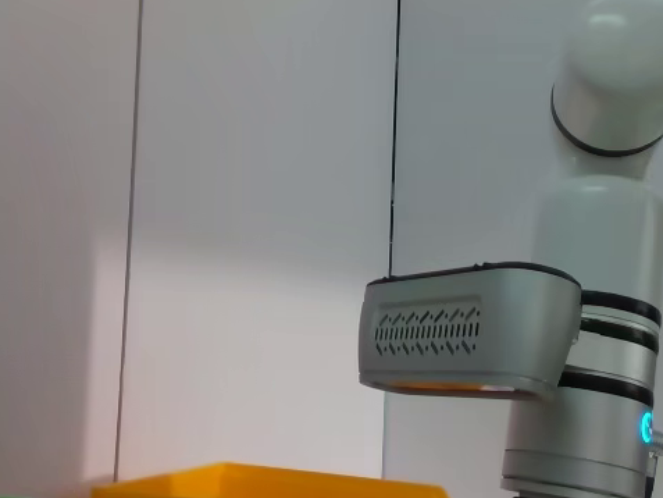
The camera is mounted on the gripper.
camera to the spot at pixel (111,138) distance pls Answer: Roughly 24.2 inches
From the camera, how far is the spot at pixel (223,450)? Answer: Roughly 27.9 inches
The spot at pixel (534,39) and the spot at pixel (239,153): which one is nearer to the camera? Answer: The spot at pixel (239,153)
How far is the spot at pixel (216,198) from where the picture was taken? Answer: Roughly 27.9 inches
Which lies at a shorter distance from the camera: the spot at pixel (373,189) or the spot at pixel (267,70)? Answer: The spot at pixel (267,70)
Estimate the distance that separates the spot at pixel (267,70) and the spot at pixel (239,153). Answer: Roughly 3.6 inches
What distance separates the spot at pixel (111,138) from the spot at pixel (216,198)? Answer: Roughly 4.7 inches
